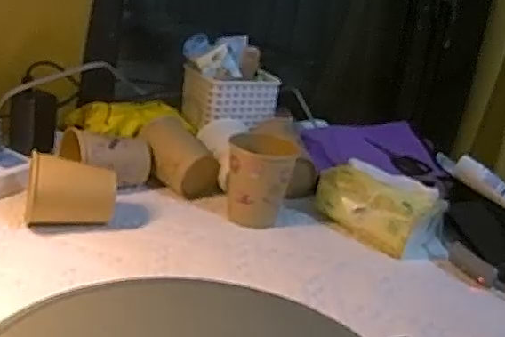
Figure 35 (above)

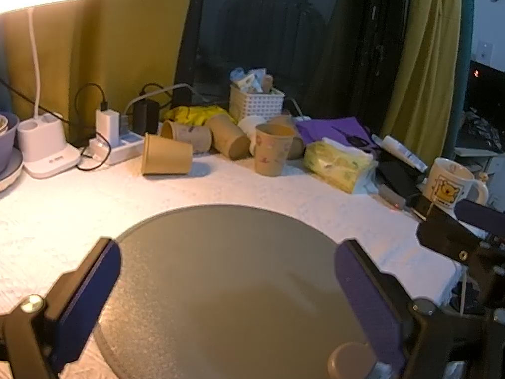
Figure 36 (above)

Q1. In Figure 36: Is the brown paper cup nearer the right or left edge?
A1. left

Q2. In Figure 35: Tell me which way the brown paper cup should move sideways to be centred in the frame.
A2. right

